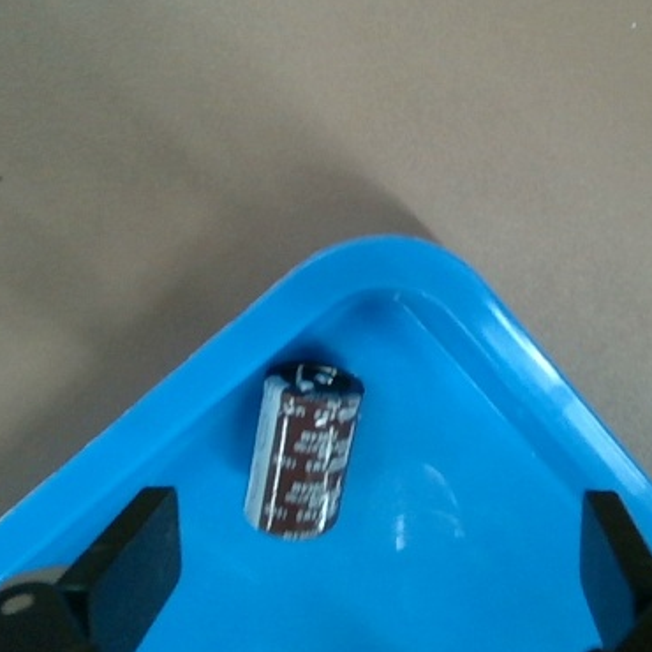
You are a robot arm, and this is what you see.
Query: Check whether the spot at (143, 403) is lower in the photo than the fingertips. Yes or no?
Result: no
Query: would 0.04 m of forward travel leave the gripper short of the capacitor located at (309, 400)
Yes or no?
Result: no
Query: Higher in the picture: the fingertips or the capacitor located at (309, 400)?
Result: the capacitor located at (309, 400)
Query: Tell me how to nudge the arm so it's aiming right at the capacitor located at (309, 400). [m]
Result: 0.022 m left and 0.023 m up
